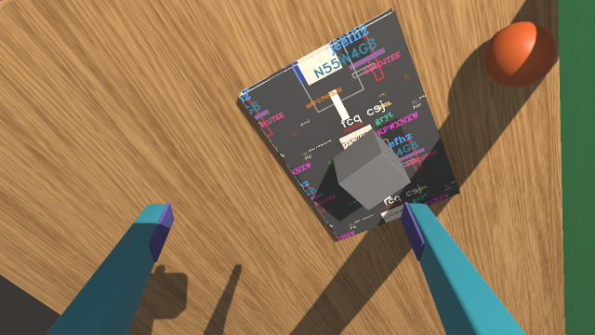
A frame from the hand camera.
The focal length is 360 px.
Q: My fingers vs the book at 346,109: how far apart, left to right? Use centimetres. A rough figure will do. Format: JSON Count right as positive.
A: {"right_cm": 4}
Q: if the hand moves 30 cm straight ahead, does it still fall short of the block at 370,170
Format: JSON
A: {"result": false}
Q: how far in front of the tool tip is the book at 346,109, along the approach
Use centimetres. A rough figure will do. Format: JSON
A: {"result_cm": 17}
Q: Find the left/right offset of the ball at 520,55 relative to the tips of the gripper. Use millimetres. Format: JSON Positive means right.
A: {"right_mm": 145}
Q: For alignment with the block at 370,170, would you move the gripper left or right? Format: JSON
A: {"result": "right"}
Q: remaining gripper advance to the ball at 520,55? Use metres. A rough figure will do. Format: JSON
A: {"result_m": 0.14}
